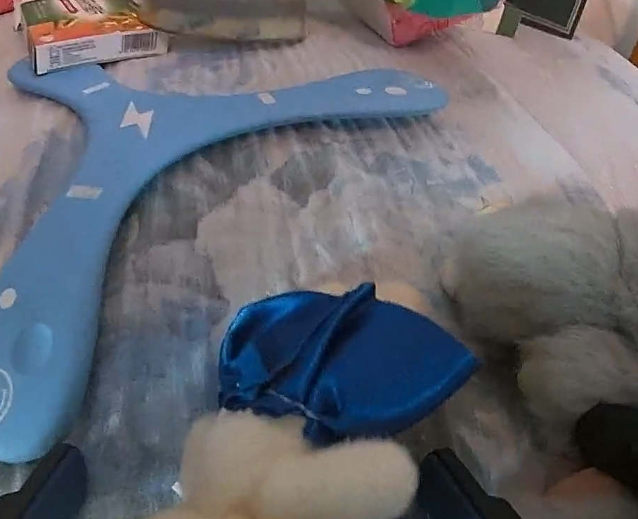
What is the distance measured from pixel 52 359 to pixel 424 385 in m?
0.103

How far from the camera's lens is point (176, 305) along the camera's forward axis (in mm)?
134

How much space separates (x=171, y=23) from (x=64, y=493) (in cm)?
25.5

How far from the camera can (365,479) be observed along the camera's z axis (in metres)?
0.069

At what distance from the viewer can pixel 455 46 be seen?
0.317 metres

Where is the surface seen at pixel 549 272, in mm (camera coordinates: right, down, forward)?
(67, 1, 113)

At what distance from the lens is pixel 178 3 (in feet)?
0.727

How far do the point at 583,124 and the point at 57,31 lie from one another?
37.3 cm

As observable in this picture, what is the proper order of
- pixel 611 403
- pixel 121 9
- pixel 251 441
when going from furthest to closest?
pixel 121 9, pixel 611 403, pixel 251 441

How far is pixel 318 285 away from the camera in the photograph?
0.482 feet

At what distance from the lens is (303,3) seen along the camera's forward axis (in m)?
0.257

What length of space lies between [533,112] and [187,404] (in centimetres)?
28.5

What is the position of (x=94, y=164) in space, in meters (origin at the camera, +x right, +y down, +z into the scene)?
(-0.091, -0.043, 0.161)

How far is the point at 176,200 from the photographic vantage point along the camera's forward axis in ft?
0.536

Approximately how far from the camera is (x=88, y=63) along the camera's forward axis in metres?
0.224

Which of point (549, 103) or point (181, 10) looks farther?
point (549, 103)

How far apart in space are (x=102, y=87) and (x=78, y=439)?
0.186 meters

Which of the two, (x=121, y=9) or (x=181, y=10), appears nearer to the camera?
(x=181, y=10)

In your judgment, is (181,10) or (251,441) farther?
(181,10)

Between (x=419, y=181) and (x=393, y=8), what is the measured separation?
0.158 m

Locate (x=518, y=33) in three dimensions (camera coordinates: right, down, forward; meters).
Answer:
(0.229, -0.257, 0.400)

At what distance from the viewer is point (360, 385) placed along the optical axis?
0.084 m

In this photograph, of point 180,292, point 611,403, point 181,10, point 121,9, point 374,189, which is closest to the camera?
point 611,403
